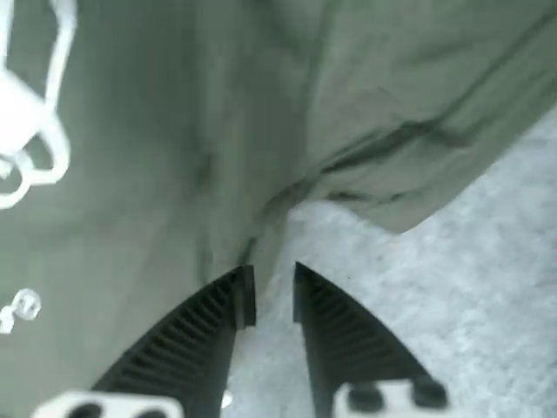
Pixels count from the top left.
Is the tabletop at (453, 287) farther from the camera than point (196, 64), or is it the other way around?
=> the tabletop at (453, 287)
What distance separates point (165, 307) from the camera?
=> 17.8 centimetres
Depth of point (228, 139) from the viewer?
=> 15.3 centimetres
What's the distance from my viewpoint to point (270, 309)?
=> 17.8 centimetres
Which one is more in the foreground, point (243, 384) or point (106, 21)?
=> point (106, 21)
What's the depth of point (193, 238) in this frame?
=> 16.4 centimetres
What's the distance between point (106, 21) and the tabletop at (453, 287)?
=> 17.4 centimetres
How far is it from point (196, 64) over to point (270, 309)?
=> 10.7 centimetres
